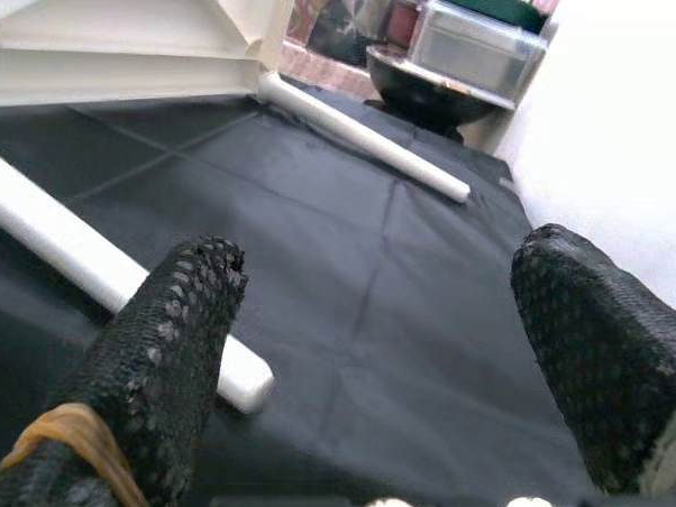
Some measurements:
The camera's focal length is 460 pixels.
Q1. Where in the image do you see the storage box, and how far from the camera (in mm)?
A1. column 476, row 45, 987 mm

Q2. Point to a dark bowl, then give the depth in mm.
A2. column 426, row 89, 1052 mm

